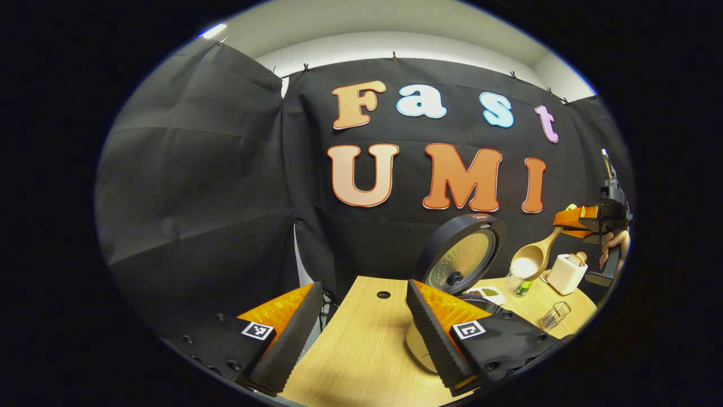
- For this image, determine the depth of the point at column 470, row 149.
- 0.644 meters
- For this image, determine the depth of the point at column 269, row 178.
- 0.780 meters
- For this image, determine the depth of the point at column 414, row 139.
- 0.706 meters
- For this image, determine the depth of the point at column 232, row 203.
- 0.561 meters
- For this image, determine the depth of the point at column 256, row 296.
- 0.618 meters
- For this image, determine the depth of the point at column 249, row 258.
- 0.615 meters
